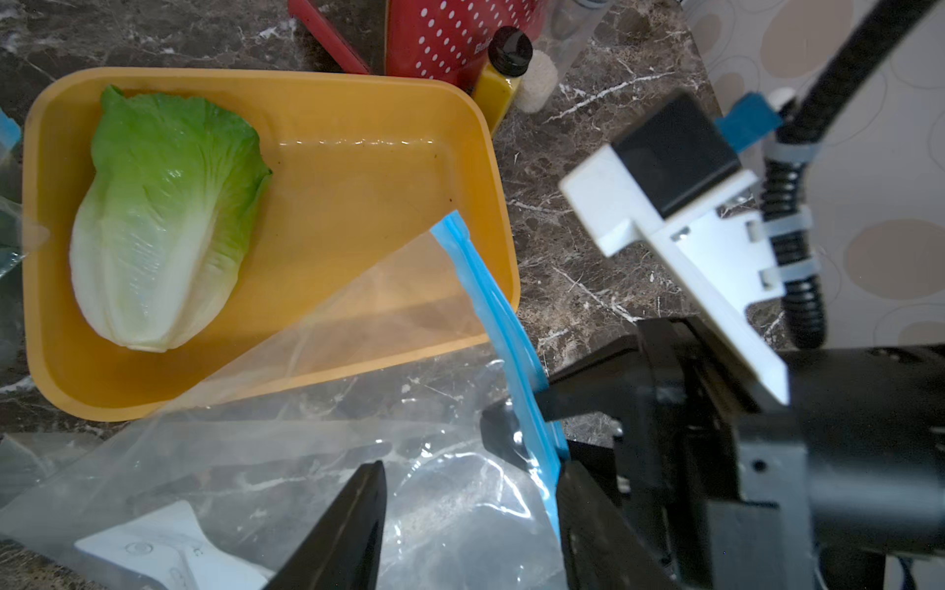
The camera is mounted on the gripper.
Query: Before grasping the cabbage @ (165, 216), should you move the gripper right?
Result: No.
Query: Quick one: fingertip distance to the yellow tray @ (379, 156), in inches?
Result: Roughly 14 in.
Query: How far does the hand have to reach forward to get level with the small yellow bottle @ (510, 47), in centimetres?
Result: 32 cm in the pointing direction.
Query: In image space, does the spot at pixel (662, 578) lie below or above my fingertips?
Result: In the image, the spot at pixel (662, 578) is below the fingertips.
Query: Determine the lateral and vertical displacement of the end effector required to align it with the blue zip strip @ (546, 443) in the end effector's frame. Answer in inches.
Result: To center the blue zip strip @ (546, 443) on the tool axis, the gripper moves 1 in to the right and 1 in down.
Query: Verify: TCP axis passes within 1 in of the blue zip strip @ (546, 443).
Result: No.
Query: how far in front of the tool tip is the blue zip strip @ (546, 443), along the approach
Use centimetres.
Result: Around 4 cm to go.
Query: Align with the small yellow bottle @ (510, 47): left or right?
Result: Right, judging by the image.
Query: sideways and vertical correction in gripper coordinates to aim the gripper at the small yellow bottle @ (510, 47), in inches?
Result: The gripper should go 2 in to the right and 6 in up.
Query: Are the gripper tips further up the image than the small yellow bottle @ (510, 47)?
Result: No.
